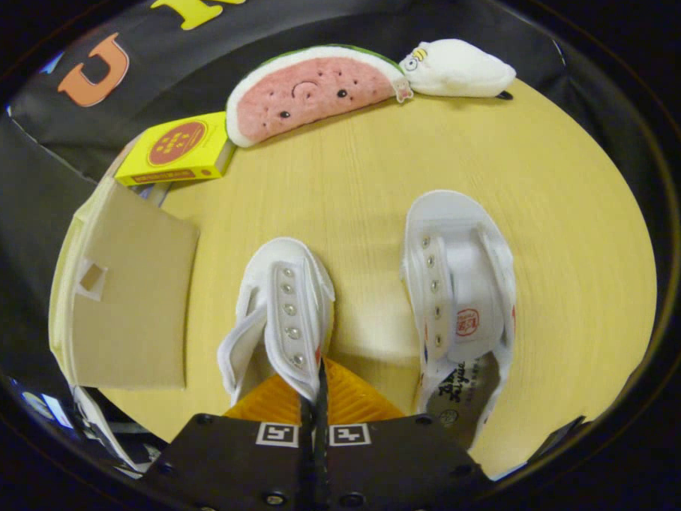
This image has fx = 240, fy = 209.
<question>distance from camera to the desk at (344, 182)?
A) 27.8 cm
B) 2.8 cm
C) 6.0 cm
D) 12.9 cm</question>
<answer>A</answer>
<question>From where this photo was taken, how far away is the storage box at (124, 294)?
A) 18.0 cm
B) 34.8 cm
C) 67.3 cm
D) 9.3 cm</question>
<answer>A</answer>
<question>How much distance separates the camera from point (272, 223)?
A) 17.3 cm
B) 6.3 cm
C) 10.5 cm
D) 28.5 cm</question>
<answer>D</answer>
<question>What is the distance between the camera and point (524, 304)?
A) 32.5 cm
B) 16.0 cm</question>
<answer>B</answer>
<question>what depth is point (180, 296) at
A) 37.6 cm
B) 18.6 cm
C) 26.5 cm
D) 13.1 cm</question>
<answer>C</answer>
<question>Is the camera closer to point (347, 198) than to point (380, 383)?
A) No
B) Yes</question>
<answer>A</answer>
